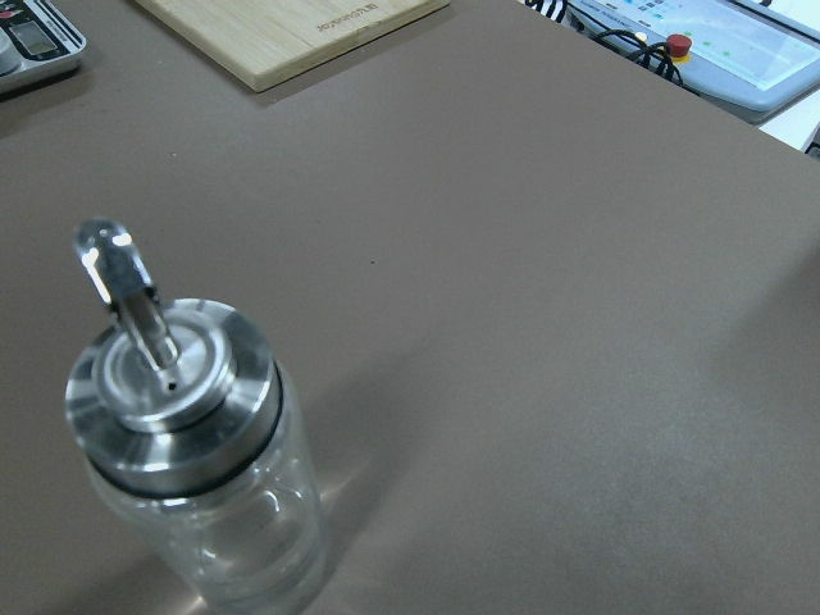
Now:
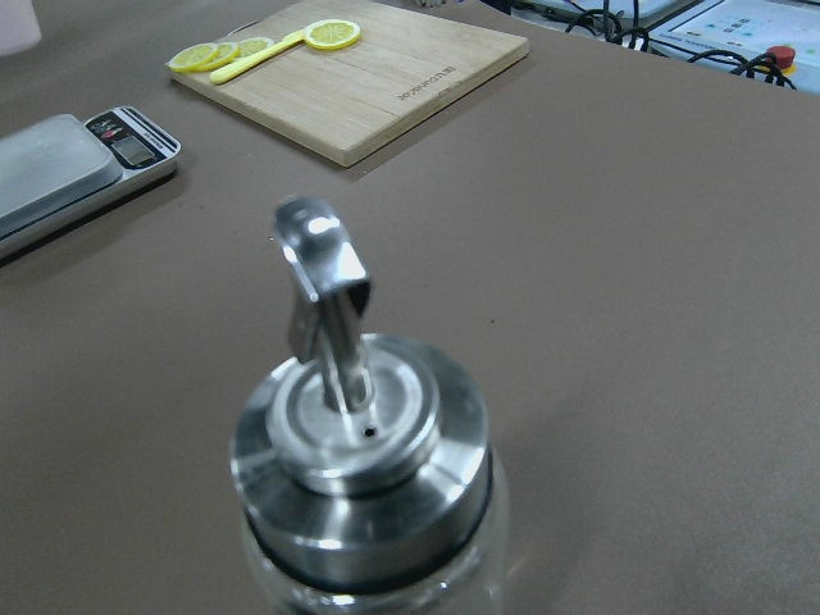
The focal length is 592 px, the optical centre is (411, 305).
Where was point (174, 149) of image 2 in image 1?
[79, 44]
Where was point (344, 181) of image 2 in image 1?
[253, 106]
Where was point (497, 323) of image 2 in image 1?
[376, 265]
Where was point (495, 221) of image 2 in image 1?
[390, 168]
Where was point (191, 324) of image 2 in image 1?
hidden
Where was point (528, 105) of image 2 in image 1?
[441, 57]
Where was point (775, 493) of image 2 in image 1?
[569, 427]
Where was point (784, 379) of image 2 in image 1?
[598, 339]
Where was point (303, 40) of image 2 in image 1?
out of view
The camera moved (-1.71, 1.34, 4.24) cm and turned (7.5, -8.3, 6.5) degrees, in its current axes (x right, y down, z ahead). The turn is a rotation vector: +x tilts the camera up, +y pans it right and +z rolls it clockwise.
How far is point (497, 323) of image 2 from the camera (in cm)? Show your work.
Match in image 1: (376, 265)
Lens distortion: small
Corrected for the turn = (376, 265) rotated by (-7.5, 8.3, -6.5) degrees = (462, 342)
Parallax in x = 462 − 497 = -35 px
Pixels from centre = 462 − 411 = 51 px
Depth = (focal length × move right − pixels from centre × move ahead) / parallax = (592 × (-1.71) − 51 × 4.24) / (-35) = (-1012.32 − 216.24) / (-35) = -1228.56 / (-35) = 35.1 cm
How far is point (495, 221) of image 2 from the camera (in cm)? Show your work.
Match in image 1: (390, 168)
Lens distortion: small
Corrected for the turn = (390, 168) rotated by (-7.5, 8.3, -6.5) degrees = (465, 246)
Parallax in x = 465 − 495 = -30 px
Pixels from centre = 465 − 411 = 54 px
Depth = (focal length × move right − pixels from centre × move ahead) / parallax = (592 × (-1.71) − 54 × 4.24) / (-30) = (-1012.32 − 228.96) / (-30) = -1241.28 / (-30) = 41.4 cm
